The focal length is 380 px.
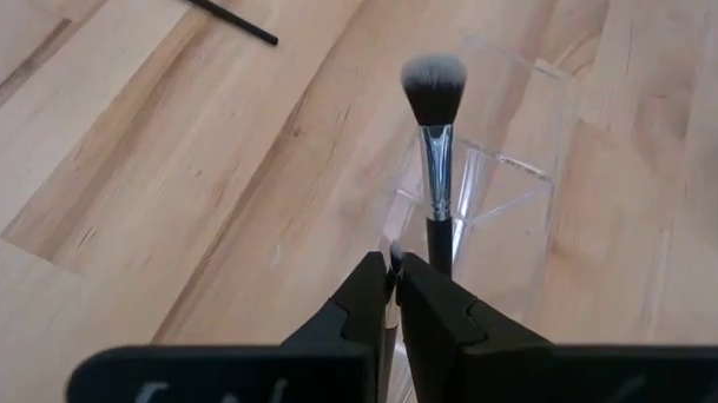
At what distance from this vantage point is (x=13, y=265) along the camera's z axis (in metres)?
0.18

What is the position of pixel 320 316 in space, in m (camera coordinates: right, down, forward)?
(-0.007, 0.021, 0.069)

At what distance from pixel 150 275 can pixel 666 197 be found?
351mm

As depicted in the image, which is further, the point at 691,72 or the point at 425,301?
the point at 691,72

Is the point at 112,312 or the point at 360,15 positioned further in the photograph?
the point at 360,15

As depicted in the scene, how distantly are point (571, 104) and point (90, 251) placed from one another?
12.94 inches

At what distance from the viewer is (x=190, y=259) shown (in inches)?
7.97

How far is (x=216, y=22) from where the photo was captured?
0.25 metres

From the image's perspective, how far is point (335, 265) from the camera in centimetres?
21.8

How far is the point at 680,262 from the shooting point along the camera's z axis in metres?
0.27

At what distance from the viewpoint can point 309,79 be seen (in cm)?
24.8

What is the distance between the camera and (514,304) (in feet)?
0.77

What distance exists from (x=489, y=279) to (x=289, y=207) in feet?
0.42

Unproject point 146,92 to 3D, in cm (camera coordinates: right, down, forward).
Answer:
(-12.5, -6.4, 22.3)

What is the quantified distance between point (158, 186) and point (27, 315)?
0.277ft

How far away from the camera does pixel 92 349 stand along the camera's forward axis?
182mm

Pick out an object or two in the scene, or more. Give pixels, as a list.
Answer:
- clear container (514,185)

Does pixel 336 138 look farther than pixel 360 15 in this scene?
No
